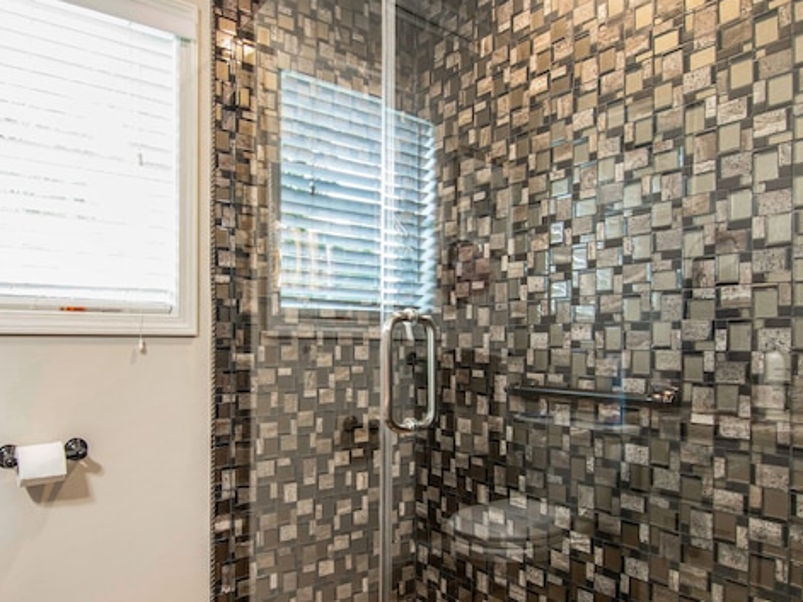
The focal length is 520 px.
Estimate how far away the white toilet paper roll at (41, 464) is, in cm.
144.7
